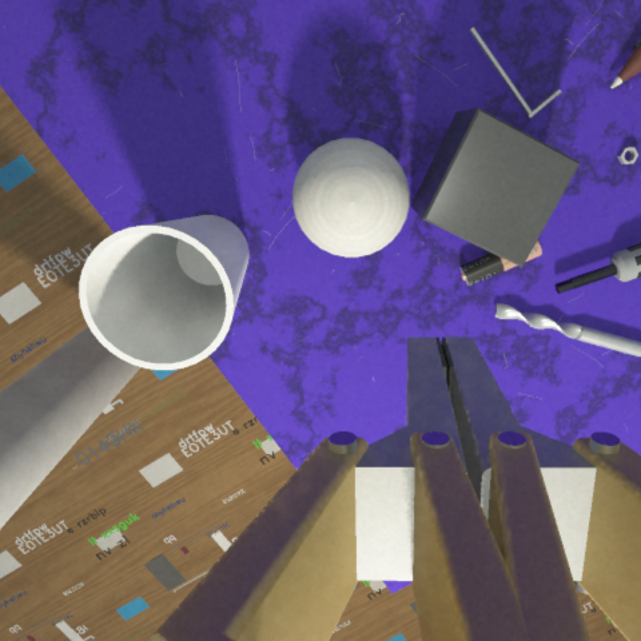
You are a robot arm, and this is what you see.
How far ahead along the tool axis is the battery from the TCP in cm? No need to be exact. 21 centimetres.
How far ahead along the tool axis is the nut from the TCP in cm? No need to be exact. 23 centimetres.
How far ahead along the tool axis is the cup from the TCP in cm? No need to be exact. 18 centimetres.
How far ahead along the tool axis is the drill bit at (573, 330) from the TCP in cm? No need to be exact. 22 centimetres.
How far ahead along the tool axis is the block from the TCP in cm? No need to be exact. 17 centimetres.
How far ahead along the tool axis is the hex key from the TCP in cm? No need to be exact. 23 centimetres.
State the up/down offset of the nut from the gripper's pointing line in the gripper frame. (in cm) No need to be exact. Up 5 centimetres.
